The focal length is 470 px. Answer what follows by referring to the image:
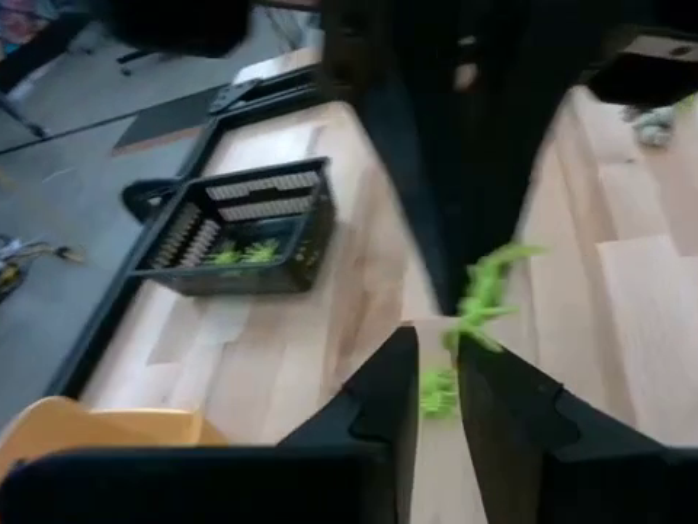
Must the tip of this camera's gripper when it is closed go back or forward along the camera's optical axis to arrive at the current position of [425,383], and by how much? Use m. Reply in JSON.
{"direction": "forward", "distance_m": 0.167}

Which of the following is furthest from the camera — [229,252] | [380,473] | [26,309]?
[26,309]

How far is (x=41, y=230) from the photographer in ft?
9.181

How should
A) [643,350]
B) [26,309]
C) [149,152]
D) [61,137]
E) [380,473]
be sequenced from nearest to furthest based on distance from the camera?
1. [380,473]
2. [643,350]
3. [26,309]
4. [149,152]
5. [61,137]

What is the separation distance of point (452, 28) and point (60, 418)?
34.5 centimetres

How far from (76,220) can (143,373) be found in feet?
8.808

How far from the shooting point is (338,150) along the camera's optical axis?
489 mm

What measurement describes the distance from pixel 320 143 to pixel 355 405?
469 mm

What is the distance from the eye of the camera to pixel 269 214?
1.451 feet

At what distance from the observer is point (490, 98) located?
107mm

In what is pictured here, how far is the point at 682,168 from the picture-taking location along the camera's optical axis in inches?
11.81

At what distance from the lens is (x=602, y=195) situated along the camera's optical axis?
0.313 metres

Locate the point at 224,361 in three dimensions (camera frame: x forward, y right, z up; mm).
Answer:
(362, -92, -75)

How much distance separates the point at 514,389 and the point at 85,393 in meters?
0.418

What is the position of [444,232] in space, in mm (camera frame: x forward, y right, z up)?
(109, 22, 7)

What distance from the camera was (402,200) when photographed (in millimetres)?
123

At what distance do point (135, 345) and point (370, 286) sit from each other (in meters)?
0.214

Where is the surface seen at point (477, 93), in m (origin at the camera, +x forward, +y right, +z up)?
(0.109, 0.030, 0.040)

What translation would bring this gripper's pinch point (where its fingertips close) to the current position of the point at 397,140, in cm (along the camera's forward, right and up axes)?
(0.6, -0.9, 5.0)

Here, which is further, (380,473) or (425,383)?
(425,383)

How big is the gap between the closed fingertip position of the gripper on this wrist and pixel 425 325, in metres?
0.203

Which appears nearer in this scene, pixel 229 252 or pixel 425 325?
pixel 425 325

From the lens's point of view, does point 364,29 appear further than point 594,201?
No

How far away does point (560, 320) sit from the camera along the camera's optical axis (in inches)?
10.57

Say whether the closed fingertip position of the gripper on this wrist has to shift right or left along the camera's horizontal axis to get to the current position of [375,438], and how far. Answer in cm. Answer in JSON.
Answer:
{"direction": "left", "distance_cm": 1.8}

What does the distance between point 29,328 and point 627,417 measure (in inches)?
97.99

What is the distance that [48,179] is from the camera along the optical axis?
3.264m
